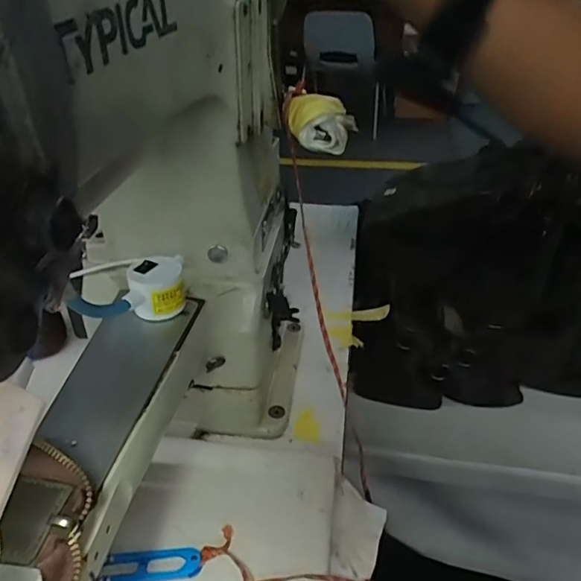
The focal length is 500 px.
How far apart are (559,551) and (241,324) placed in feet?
2.222

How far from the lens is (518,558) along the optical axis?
30.84 inches

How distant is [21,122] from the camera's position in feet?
0.459

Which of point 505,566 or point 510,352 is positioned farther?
point 505,566

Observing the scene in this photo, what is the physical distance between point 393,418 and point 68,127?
0.674m

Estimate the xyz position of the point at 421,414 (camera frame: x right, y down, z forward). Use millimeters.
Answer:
(196, 186, 756)

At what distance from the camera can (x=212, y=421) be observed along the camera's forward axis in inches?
18.02

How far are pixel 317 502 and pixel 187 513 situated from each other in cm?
9.7

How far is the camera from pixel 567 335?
2.082ft

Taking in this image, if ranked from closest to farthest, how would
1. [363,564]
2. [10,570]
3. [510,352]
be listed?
[10,570], [363,564], [510,352]

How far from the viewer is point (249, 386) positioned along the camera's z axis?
423mm

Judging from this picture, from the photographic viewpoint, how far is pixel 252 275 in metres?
0.385

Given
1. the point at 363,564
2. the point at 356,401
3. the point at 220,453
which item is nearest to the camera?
the point at 363,564

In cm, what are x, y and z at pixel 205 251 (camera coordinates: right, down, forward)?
(-6.4, -2.9, 37.6)

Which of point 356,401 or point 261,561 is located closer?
point 261,561

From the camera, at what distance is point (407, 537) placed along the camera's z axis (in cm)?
79.1

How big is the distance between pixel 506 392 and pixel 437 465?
153mm

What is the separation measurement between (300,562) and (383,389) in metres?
0.430

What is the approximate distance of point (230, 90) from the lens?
0.299 metres

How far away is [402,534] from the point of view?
78.8 centimetres

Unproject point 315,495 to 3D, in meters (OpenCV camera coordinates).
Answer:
(0.019, 0.157, 0.385)

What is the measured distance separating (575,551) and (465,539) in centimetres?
15.6

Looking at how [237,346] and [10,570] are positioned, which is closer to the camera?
[10,570]
